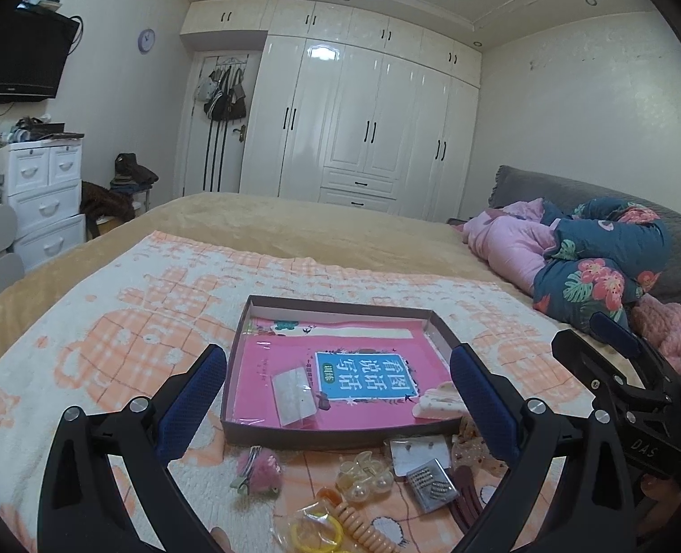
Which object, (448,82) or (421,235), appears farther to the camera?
(448,82)

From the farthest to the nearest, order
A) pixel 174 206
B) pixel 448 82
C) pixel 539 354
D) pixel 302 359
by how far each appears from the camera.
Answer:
1. pixel 448 82
2. pixel 174 206
3. pixel 539 354
4. pixel 302 359

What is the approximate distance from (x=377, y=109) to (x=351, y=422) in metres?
2.752

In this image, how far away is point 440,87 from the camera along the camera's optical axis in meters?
2.280

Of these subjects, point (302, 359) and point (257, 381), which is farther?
point (302, 359)

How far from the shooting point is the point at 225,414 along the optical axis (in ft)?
0.664

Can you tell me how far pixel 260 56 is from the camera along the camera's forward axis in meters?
2.243

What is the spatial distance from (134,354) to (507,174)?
2.460m

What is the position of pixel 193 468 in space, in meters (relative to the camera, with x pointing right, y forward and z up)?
(-0.120, 0.162, -0.159)

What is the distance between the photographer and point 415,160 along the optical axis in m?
2.574

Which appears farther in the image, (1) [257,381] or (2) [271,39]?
(2) [271,39]

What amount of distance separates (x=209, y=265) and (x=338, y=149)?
2.274m

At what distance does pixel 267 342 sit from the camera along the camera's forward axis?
348 millimetres

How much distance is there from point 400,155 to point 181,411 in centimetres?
284.0

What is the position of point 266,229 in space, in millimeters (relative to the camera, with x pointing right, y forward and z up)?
(-244, 882, 154)

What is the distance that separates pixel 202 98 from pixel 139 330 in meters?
3.208

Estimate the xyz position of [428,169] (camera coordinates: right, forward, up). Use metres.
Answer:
(0.923, 2.622, 1.105)

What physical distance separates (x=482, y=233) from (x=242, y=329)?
1.044 m

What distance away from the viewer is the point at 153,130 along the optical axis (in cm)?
197.8

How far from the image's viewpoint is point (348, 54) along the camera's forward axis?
206.3 cm

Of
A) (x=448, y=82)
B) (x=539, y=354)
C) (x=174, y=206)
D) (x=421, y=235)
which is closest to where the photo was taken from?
(x=539, y=354)

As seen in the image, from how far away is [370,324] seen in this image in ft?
1.403

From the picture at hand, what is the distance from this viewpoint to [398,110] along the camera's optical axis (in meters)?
2.354
